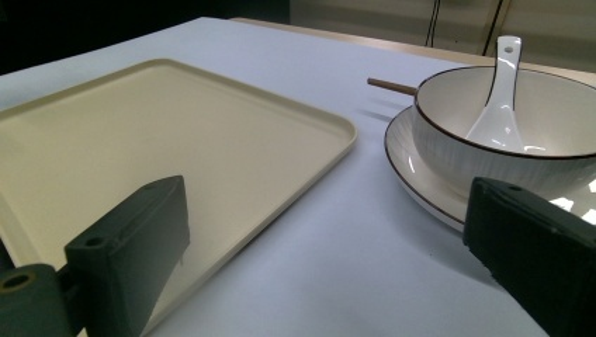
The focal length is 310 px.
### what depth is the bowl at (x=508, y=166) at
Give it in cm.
15.8 centimeters

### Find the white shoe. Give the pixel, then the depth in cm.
I can't tell, because I don't see any white shoe.

